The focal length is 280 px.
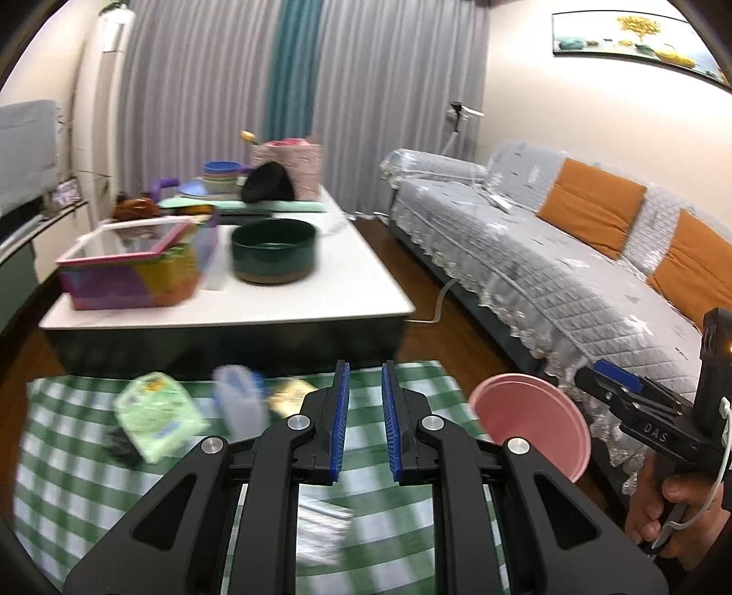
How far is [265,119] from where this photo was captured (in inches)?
63.46

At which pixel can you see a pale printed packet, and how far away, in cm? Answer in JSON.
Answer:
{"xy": [321, 531], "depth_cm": 20.2}

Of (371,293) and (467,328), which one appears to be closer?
(371,293)

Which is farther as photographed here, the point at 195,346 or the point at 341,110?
the point at 341,110

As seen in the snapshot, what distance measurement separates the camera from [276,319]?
0.322m

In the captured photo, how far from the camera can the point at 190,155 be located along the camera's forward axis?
1591mm

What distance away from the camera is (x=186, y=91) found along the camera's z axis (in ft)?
4.253

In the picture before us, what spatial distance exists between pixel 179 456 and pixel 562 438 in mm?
617

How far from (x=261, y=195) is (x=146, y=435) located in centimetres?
57.9

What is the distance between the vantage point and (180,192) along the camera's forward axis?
2.125 ft

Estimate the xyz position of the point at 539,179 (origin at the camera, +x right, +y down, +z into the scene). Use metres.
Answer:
(1.010, -0.695, 1.317)

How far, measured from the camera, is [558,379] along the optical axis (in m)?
0.635

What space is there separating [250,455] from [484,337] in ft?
3.520

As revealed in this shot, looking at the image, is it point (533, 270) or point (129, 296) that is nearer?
point (129, 296)

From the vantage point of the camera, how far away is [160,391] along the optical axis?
0.898 feet

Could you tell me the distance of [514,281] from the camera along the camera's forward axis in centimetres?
80.3

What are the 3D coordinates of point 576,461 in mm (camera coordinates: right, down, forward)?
(356, 277, 317)

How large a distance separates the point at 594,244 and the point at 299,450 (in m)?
1.325
